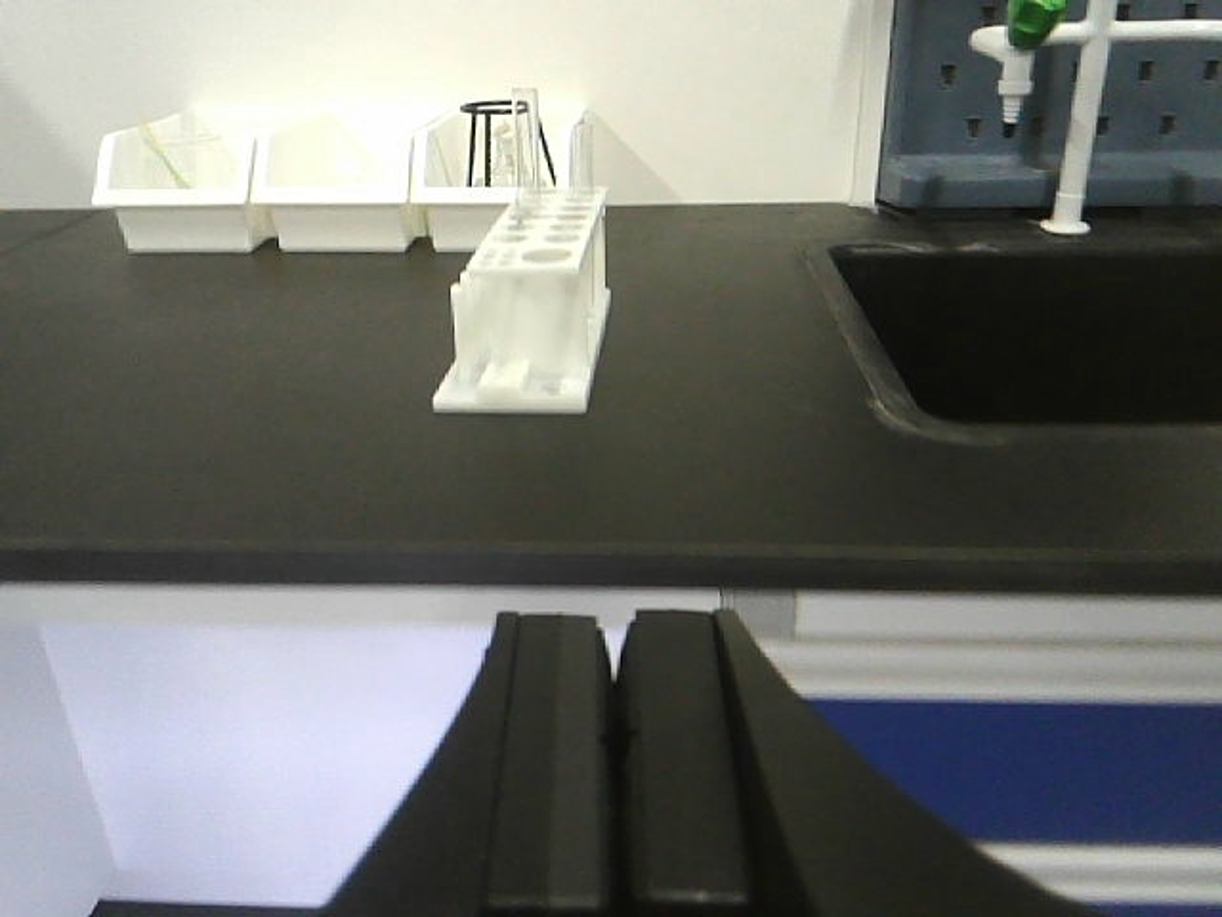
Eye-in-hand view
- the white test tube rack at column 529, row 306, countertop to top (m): 0.098
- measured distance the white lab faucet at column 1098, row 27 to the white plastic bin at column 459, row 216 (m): 0.621
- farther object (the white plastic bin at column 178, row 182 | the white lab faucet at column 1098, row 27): white plastic bin
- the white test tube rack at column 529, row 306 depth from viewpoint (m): 0.602
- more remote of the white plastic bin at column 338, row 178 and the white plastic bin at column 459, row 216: white plastic bin at column 338, row 178
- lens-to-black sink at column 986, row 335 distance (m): 0.953
